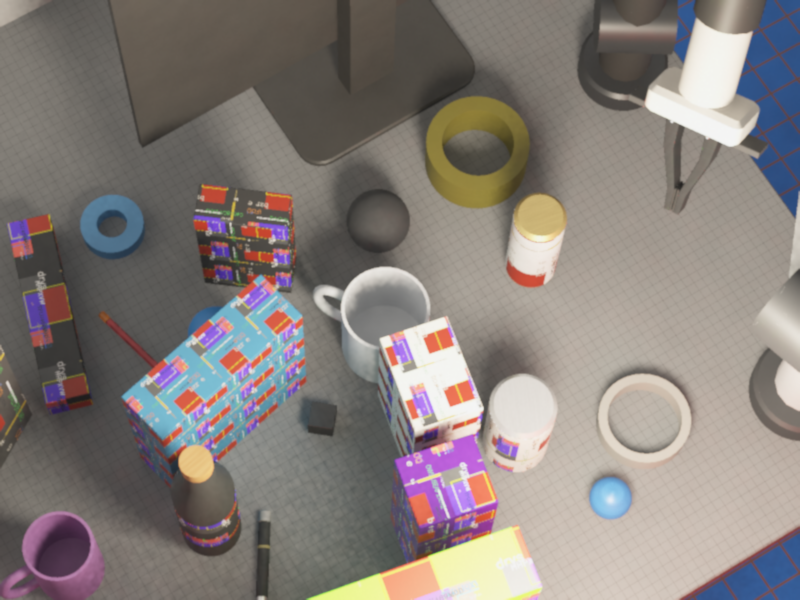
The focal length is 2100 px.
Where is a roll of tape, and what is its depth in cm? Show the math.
Position in the image: (486, 121)
Opposite edges: (470, 207), (483, 97)
Size in pixels = √((483 - 470)² + (207 - 97)²) = 111 px
True size ≈ 11.7 cm
Depth = focal length · true size / size in pixels = 2100 · 11.7 / 111 = 221.4 cm
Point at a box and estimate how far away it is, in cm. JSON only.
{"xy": [219, 380], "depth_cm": 194.8}
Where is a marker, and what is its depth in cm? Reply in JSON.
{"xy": [263, 555], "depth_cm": 207.9}
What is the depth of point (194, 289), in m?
2.19
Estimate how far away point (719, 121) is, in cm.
175.3
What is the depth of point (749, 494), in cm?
212.4
